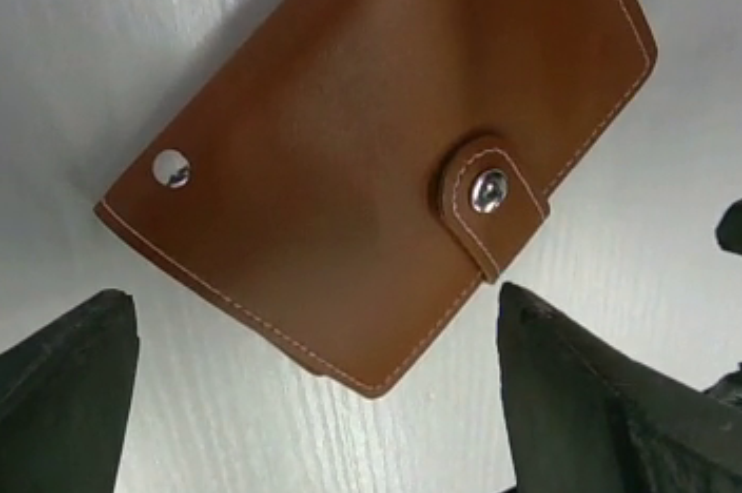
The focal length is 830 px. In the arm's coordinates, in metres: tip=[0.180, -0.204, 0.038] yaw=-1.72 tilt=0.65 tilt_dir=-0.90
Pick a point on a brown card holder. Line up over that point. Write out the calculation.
Brown card holder: pixel (374, 154)
Spot straight below the gripper: (279, 274)
Offset right in the picture ≈ 0.020 m
Offset up in the picture ≈ 0.021 m
Picture right, in the arm's axes = (cos(yaw), sin(yaw)) = (cos(-1.72), sin(-1.72)) = (-0.149, -0.989)
Picture up, in the arm's axes = (-sin(yaw), cos(yaw)) = (0.989, -0.149)
Move = offset right · picture right + offset up · picture up = 0.020 · (-0.149, -0.989) + 0.021 · (0.989, -0.149) = (0.018, -0.023) m
New position = tip + move = (0.180, -0.204) + (0.018, -0.023) = (0.198, -0.227) m
Distance to move = √(0.018² + (-0.023)²) = 0.029 m
Lined up to begin with (within 0.02 m)? 0.029 ≥ 0.02, so no
